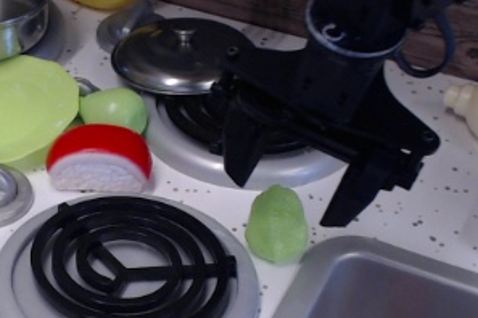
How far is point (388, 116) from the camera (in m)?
0.422
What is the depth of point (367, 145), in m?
0.436
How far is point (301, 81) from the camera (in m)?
0.411
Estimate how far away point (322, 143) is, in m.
0.442
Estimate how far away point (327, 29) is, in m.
0.382
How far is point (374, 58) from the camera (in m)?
0.378
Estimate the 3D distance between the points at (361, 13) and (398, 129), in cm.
6.7
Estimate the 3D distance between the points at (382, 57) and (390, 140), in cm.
4.8
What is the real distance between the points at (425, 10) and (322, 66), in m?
0.048
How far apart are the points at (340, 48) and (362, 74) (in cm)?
2.1
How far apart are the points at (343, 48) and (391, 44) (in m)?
0.020
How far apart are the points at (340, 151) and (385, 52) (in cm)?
6.9
